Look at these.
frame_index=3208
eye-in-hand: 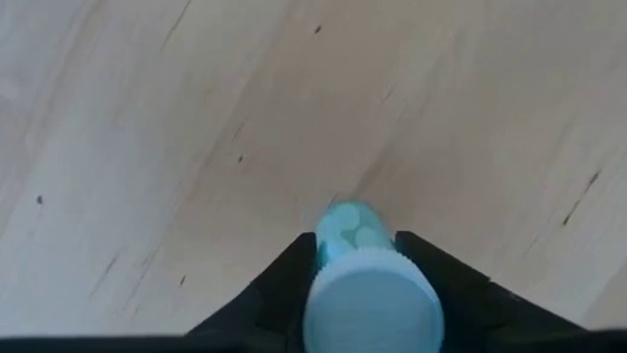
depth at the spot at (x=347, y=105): 12.3 cm.
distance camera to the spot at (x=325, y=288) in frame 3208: 6.8 cm.
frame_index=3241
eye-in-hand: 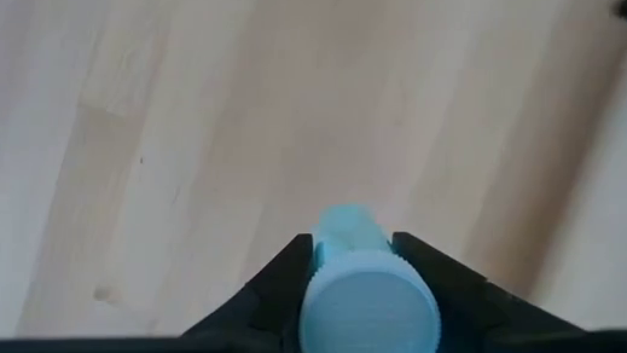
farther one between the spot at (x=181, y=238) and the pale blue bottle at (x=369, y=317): The spot at (x=181, y=238).
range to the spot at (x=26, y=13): 26.7 cm.
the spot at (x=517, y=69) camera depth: 25.2 cm.
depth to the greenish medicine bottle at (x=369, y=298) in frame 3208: 6.8 cm.
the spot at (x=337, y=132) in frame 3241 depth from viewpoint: 26.1 cm.
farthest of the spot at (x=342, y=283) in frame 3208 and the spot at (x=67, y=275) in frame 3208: The spot at (x=67, y=275) in frame 3208.
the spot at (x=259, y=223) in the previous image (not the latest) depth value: 12.9 cm.
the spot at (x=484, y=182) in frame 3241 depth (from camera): 25.9 cm.
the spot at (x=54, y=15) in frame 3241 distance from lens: 26.6 cm.
